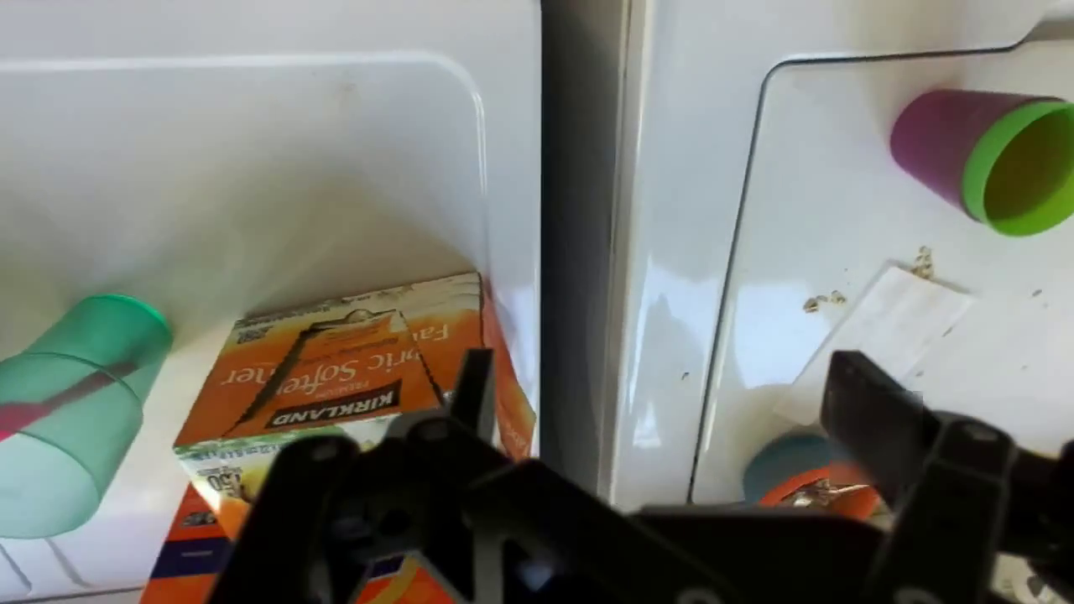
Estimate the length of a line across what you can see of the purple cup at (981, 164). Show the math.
Actual span ≈ 8.1 cm
Edge pixels: (978, 222), (986, 91)
Span in the image = sqrt((986 - 978)^2 + (222 - 91)^2) = 131 px
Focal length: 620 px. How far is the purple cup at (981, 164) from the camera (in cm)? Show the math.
Distance = focal length * actual span / span in the image = 620 * 8.1 / 131 = 38.3 cm
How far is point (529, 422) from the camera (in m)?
0.44
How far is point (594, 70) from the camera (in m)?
0.43
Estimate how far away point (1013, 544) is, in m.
0.11
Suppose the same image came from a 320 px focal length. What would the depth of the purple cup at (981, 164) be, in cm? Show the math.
Distance = focal length * actual span / span in the image = 320 * 8.1 / 131 = 19.8 cm
